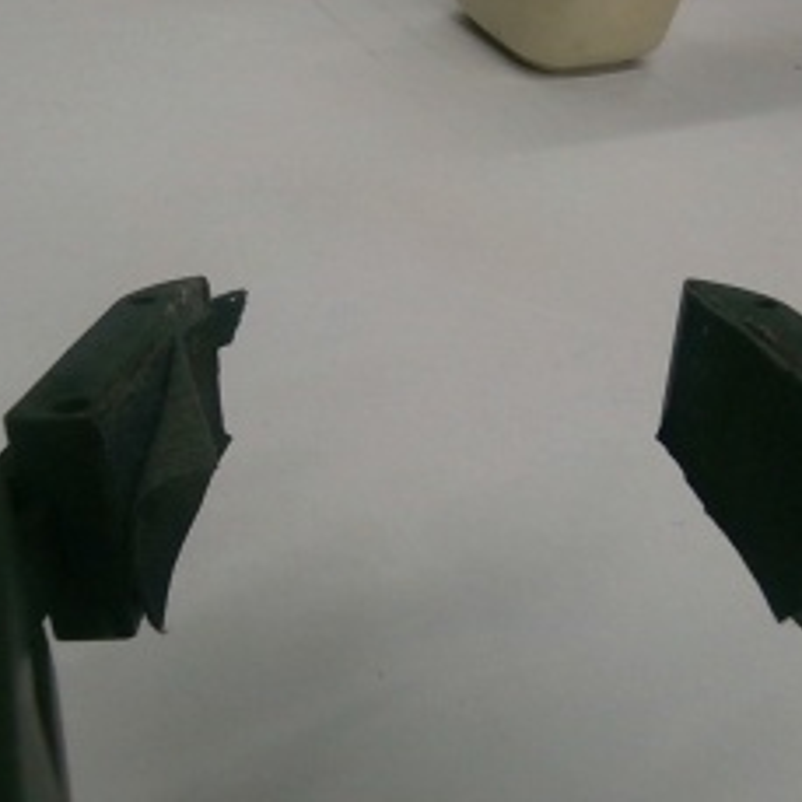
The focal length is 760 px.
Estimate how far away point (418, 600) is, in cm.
15.1
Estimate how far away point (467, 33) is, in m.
0.348
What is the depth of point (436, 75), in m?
0.314
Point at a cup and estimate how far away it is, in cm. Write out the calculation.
Pixel: (572, 5)
Edges: (467, 17), (670, 17)
Span in the image = 670 - 467 = 203 px
Actual span ≈ 8.8 cm
Distance = focal length × actual span / span in the image = 760 × 8.8 / 203 = 32.9 cm
